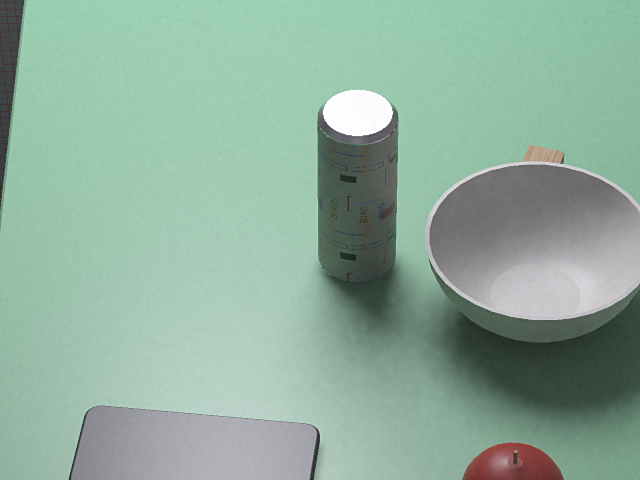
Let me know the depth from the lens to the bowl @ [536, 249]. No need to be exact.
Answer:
6 feet
